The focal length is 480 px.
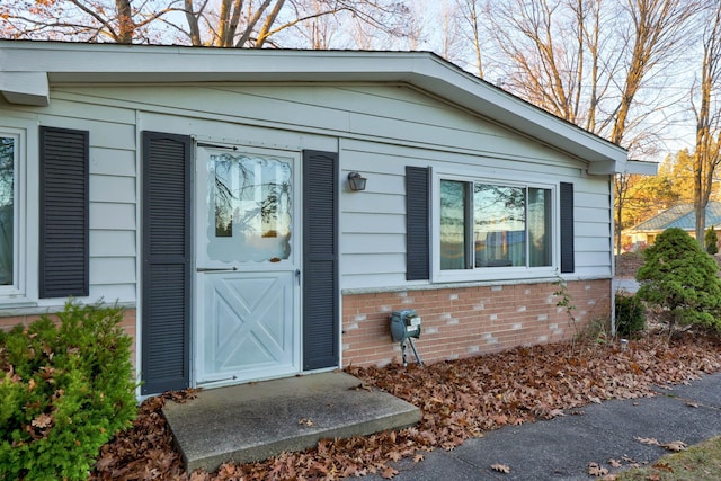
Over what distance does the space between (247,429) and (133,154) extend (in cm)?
227

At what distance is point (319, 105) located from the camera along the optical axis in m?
4.61

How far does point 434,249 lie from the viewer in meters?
5.29

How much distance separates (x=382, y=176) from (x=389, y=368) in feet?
6.49

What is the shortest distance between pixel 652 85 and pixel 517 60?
170 inches

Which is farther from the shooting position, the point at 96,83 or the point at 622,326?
the point at 622,326

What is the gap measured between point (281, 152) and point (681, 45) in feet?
50.8

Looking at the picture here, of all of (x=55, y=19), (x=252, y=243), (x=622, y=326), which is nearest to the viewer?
(x=252, y=243)

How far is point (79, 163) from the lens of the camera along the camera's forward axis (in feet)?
11.7

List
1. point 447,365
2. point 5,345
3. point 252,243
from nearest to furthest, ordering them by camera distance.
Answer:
1. point 5,345
2. point 252,243
3. point 447,365

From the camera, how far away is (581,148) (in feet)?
20.5

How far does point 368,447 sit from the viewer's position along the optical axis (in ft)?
10.4

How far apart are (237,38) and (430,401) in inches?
509

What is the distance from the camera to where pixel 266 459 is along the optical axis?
2959 mm

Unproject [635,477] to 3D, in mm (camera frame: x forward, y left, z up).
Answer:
(2934, -1686, -1448)

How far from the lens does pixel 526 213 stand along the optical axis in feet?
20.1

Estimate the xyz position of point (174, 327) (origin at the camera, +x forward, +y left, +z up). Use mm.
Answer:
(3898, 1516, -705)

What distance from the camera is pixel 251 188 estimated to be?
4.30 meters

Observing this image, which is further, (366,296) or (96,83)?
(366,296)

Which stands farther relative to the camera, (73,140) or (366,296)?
(366,296)

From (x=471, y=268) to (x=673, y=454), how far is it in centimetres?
274

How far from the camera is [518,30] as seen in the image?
16.3m

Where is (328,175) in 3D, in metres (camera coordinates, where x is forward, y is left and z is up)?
(4.64, 0.31, 0.63)
